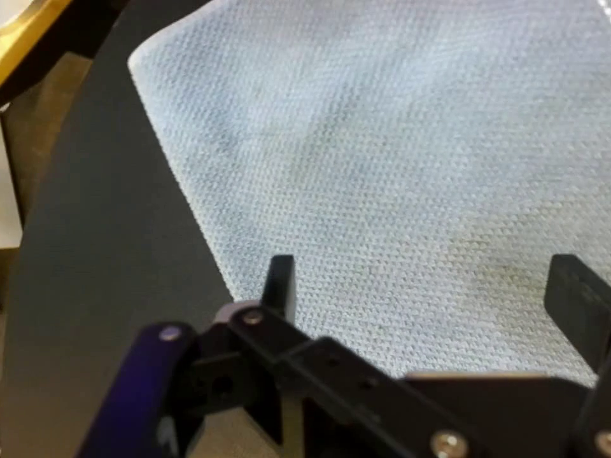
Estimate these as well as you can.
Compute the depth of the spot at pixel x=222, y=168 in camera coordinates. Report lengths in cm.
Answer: 33.4 centimeters
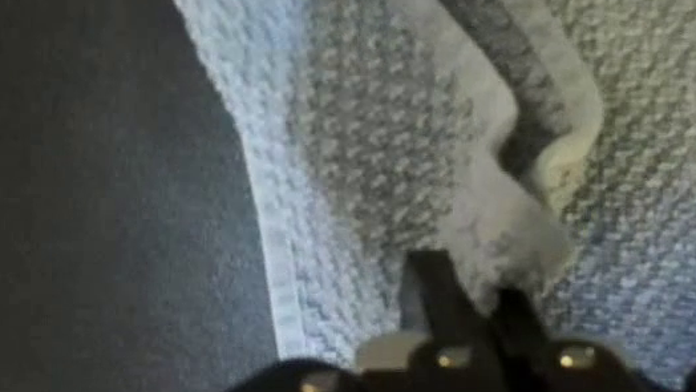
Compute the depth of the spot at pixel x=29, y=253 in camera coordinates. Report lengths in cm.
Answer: 26.2 centimeters
